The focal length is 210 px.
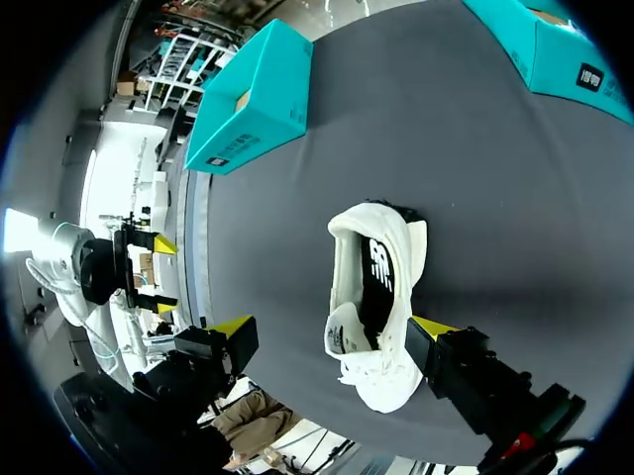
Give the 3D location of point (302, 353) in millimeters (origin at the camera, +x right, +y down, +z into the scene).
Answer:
(-61, 222, 375)

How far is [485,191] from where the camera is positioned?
193mm

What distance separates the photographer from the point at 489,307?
0.627 ft

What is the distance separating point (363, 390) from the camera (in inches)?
9.23

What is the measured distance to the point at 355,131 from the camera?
0.295 meters

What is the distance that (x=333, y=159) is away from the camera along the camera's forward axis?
1.055ft

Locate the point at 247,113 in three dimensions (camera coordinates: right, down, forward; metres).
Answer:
(-0.137, -0.209, 0.265)

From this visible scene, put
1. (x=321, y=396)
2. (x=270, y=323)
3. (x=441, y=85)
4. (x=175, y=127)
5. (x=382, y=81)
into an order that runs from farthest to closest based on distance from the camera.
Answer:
(x=175, y=127), (x=270, y=323), (x=321, y=396), (x=382, y=81), (x=441, y=85)

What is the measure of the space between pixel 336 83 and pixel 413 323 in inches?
16.12

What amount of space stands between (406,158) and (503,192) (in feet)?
0.447

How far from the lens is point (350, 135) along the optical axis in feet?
0.987

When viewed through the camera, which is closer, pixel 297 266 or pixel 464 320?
pixel 464 320

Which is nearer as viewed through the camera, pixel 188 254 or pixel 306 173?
pixel 306 173

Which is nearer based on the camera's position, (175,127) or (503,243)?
(503,243)

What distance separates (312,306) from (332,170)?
0.765 ft

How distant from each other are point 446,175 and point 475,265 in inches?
4.54

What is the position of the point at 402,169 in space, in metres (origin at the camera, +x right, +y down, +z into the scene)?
(0.093, -0.099, 0.255)

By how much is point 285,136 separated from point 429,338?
0.404 metres

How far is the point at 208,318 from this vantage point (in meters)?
0.707

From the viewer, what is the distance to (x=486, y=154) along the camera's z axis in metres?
0.186

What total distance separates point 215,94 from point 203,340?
757 mm

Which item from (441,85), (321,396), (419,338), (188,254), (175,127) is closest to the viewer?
(419,338)

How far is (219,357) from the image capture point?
63mm
